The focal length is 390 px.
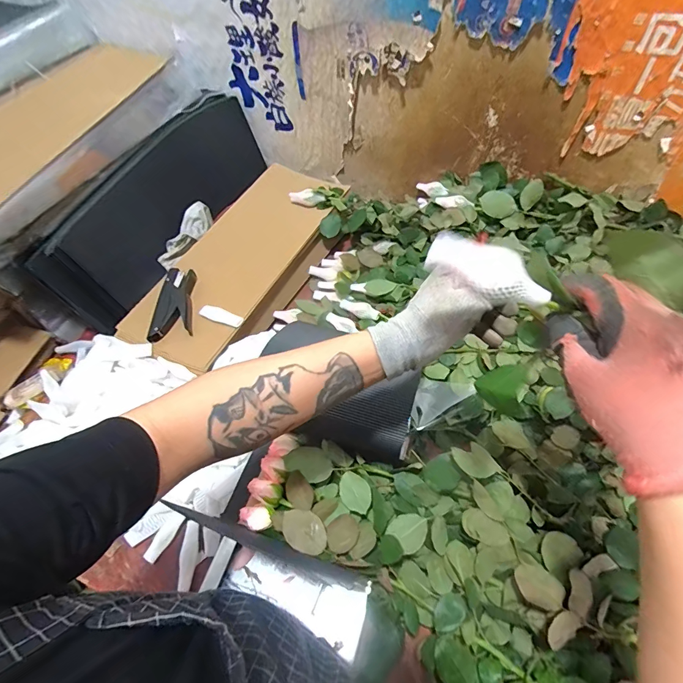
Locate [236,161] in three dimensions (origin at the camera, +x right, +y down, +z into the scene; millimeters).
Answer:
(-260, -445, 959)

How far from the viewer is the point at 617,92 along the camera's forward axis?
641 millimetres

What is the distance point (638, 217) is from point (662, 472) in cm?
74.0

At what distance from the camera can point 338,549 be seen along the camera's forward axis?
1.537 ft

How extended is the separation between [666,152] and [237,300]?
2.663ft

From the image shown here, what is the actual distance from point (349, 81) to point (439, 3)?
206 millimetres

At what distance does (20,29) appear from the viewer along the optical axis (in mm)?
746

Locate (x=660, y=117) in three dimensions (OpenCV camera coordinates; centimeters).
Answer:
(53.4, -37.6, 64.9)

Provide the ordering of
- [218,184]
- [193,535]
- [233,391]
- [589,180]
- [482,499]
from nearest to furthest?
[233,391]
[482,499]
[193,535]
[589,180]
[218,184]

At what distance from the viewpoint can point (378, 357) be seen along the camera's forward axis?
331 millimetres

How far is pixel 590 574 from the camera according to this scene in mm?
432

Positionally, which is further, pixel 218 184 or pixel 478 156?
pixel 218 184

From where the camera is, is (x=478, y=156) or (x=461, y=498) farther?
(x=478, y=156)

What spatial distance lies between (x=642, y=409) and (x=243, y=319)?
596 millimetres

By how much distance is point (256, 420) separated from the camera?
0.328 m

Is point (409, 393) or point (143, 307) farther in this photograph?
point (143, 307)

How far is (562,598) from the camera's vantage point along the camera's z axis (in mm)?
420

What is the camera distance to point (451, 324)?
31.3cm

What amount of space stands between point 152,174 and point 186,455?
745 millimetres

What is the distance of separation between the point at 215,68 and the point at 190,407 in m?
0.853

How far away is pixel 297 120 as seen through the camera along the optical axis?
893 mm

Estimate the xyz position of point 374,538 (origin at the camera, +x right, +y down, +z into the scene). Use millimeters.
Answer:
(41, 245, 481)

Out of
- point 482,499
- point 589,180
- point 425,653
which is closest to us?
point 425,653
